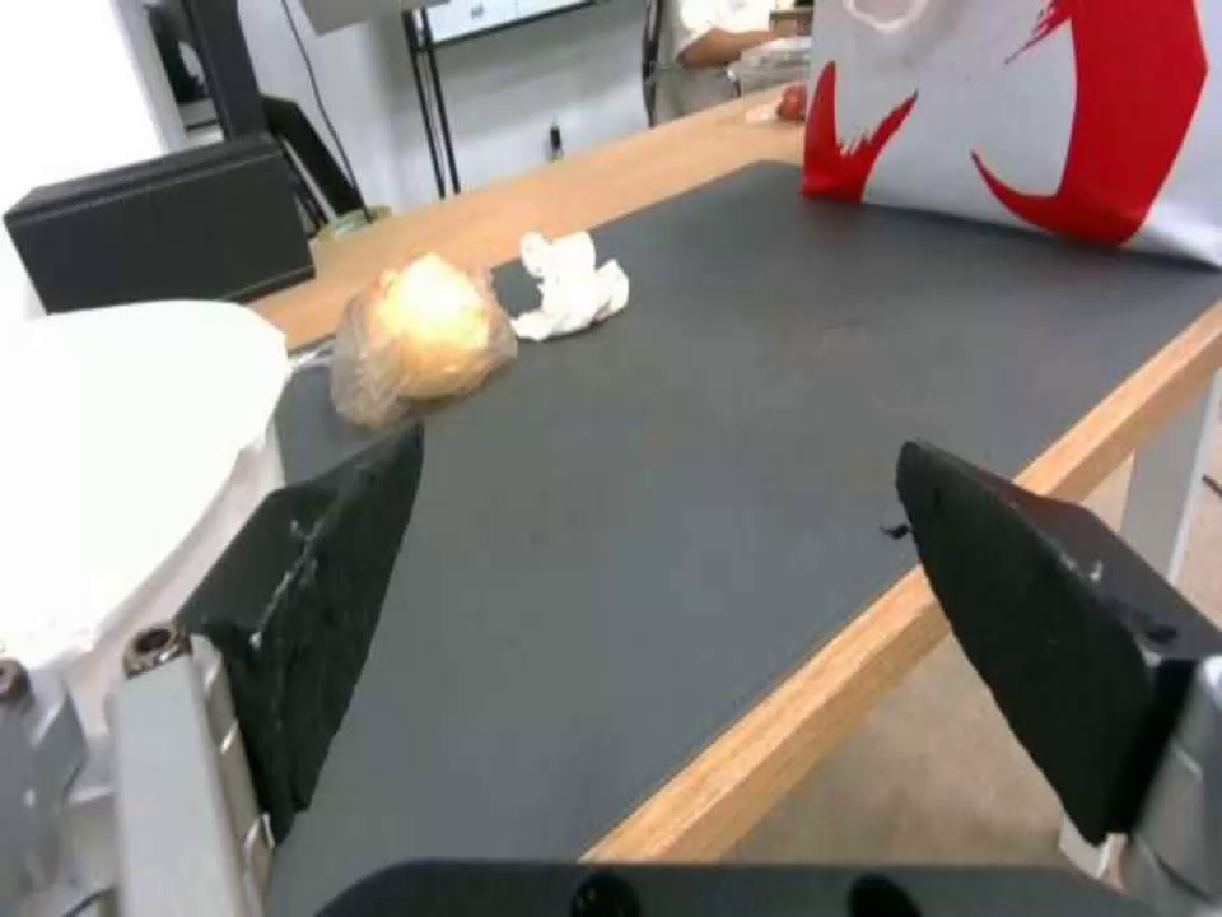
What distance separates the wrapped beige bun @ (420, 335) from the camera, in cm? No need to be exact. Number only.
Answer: 34
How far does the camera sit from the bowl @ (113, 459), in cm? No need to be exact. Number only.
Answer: 24
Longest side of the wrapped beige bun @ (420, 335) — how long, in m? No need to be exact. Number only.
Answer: 0.10
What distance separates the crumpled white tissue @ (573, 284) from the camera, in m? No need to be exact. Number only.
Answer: 0.40
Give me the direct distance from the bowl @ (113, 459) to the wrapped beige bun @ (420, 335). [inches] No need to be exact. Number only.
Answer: 6
